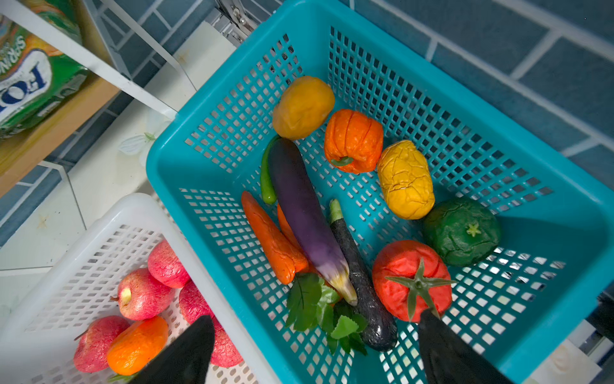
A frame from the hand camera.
Operator: If a bug swapped left and right in a detector, which object would it wrongly call the left one, the red apple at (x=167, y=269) or the orange pumpkin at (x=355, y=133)?
Robot: the orange pumpkin
Operator: If each object's y is its pixel distance from the top edge of the image, which is nearer zero, the red apple or the orange pumpkin?
Robot: the orange pumpkin
Operator: If the carrot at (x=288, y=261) is nudged a bit to the right in the camera view, does the horizontal gap between it and the red apple shrink?
Robot: no
Operator: If a tool sits on the right side of the orange pumpkin in the camera's view and pushes it sideways, will the orange pumpkin move away from the gripper?
Robot: no
